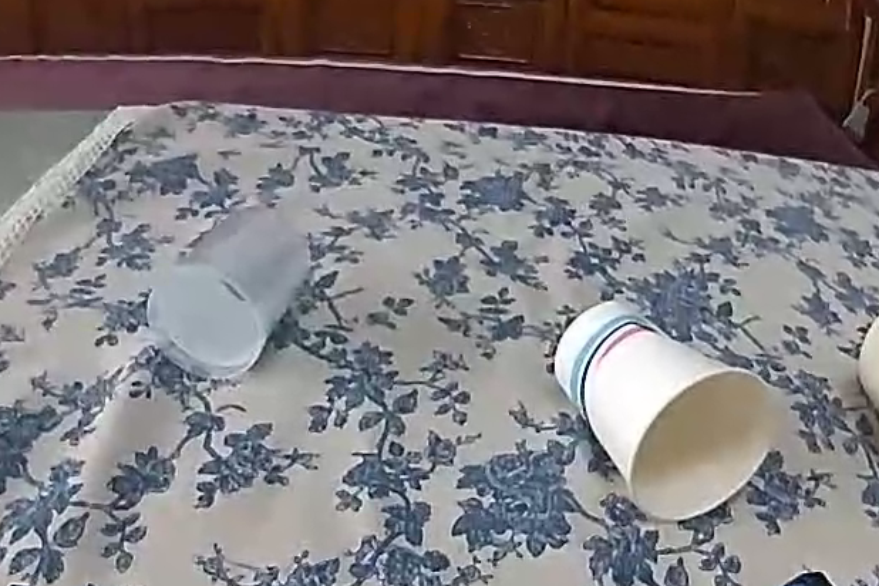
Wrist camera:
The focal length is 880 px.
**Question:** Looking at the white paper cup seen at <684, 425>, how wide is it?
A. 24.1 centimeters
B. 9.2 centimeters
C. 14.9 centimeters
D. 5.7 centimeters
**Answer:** D

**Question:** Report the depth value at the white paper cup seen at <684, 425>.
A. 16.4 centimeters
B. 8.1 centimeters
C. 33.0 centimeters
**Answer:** C

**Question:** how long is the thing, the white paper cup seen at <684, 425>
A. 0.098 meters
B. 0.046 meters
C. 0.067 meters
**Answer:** A

